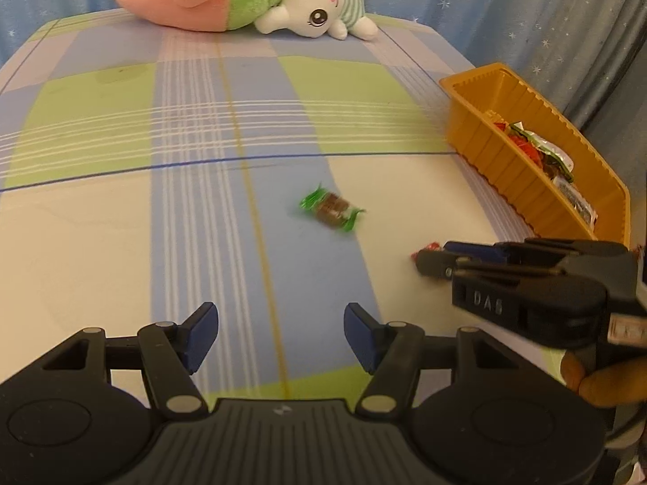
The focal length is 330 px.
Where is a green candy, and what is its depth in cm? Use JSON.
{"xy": [331, 211], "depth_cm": 23.7}
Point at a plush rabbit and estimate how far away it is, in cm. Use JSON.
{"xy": [317, 4], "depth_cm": 36.9}
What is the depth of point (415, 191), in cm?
27.8
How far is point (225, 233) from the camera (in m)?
0.23
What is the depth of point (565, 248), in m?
0.16
